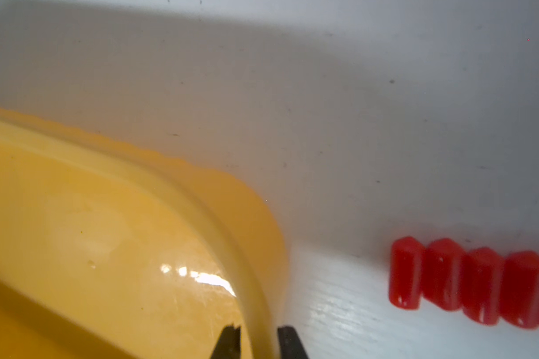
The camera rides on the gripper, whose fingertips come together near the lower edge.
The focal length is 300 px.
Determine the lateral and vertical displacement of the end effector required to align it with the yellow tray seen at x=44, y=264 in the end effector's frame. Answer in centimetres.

13.0 centimetres to the left, 4.2 centimetres down

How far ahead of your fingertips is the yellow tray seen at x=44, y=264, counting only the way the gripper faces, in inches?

3.1 inches

